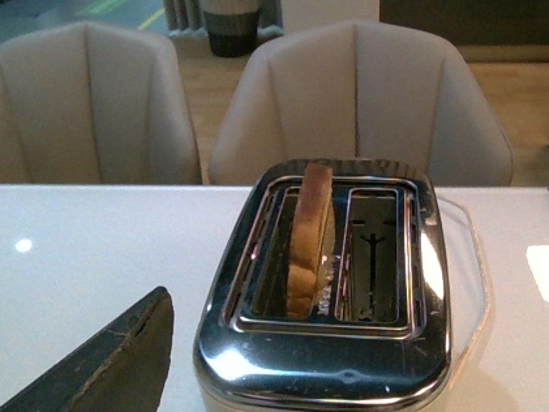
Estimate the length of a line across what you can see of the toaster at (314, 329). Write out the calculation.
True size ~ 14.7 cm
Opposite edges: (198, 329), (450, 329)
Size in the image = 450 - 198 = 252 px
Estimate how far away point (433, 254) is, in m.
0.359
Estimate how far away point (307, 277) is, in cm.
33.3
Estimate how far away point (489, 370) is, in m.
0.502
